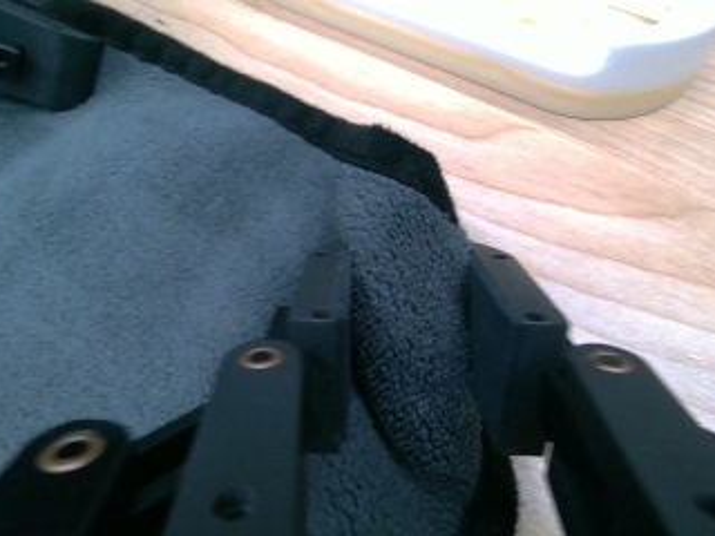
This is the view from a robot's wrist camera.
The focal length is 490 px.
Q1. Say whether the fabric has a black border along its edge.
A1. yes, it does

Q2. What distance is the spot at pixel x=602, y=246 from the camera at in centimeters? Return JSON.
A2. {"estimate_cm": 11.9}

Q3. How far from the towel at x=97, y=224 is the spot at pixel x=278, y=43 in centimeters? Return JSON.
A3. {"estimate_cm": 9.5}

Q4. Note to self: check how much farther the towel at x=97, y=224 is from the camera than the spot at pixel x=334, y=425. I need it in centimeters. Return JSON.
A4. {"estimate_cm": 3.9}

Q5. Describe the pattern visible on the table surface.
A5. light wood grain

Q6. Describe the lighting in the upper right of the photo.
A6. very bright, overexposed

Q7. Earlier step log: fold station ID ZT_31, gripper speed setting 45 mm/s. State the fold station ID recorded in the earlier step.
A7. ZT_31

